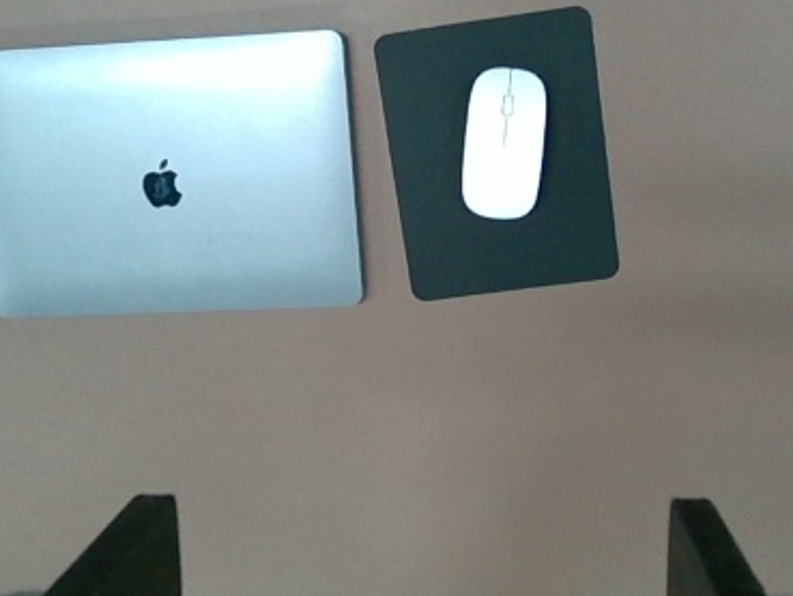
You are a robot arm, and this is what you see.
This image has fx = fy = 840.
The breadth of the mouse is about 6 cm.
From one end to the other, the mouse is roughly 11 cm.
